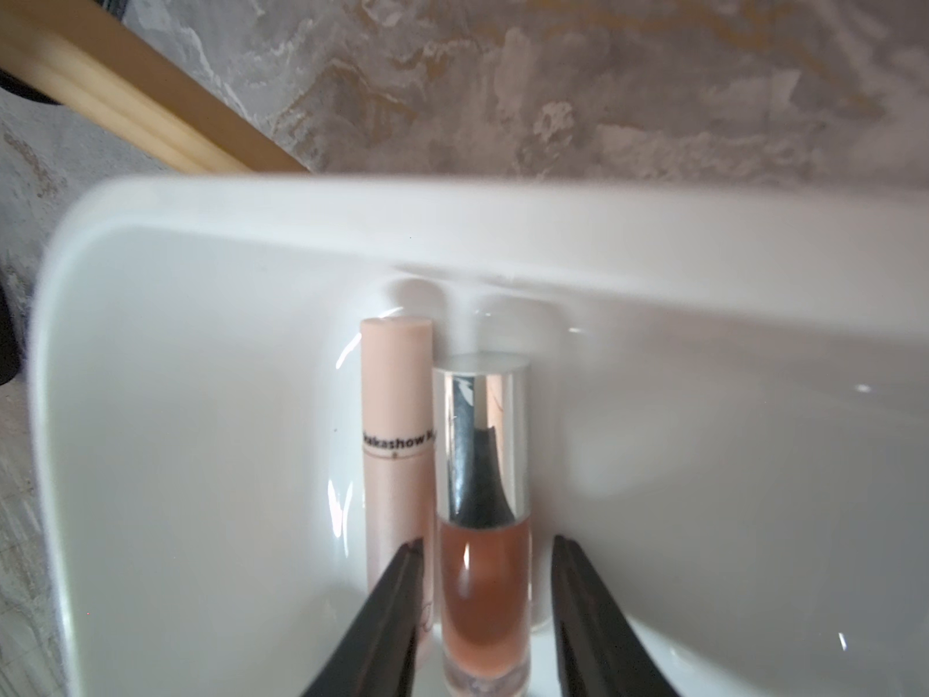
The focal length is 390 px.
Q: in the gripper's own frame, how should the end effector translate to align with the pale pink tube at (393, 434)? Reply in plain English.
It needs 29 mm to the left and 27 mm up.
Checking: how far is the pale pink tube at (393, 434) from my camera right now? Reply in plain English.
It's 94 mm away.
